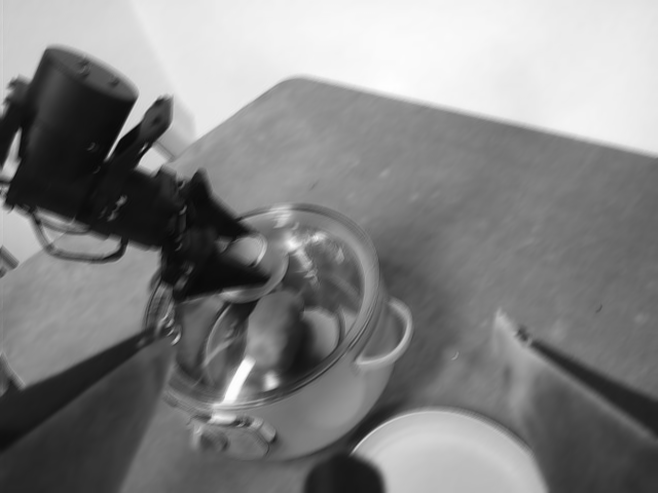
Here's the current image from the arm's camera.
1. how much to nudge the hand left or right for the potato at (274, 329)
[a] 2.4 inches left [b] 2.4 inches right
a
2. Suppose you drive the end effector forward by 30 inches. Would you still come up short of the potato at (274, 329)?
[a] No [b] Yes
a
